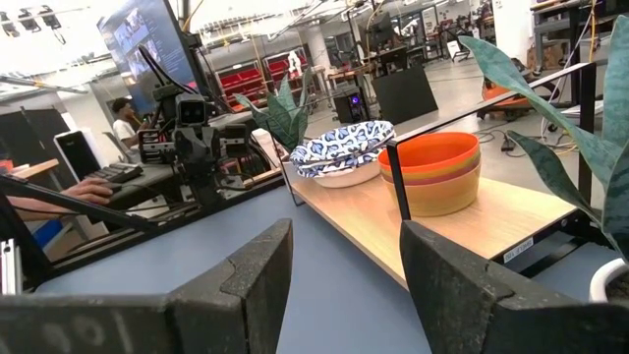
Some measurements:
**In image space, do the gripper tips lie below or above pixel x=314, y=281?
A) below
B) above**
B

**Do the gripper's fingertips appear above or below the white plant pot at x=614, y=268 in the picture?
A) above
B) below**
A

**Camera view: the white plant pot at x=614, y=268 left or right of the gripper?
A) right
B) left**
A

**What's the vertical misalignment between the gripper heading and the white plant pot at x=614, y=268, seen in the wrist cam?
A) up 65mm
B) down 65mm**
B

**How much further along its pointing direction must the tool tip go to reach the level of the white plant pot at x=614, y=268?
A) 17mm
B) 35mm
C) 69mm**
C

